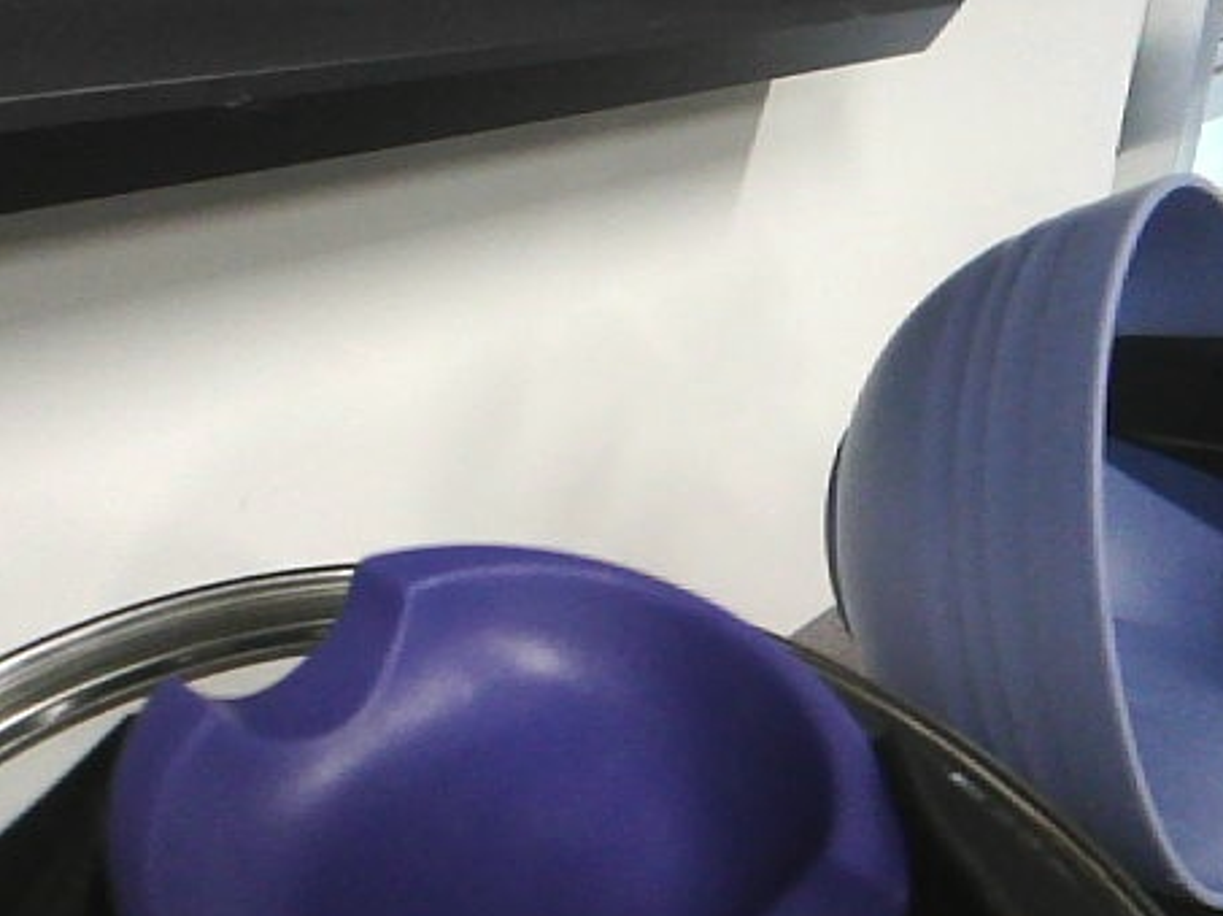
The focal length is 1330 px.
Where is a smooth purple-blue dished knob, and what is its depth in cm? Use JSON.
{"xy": [544, 868], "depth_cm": 9.7}
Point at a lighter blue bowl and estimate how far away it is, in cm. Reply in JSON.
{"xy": [1070, 593], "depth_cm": 22.6}
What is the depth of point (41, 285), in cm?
32.8
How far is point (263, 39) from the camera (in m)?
0.29
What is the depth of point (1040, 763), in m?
0.24
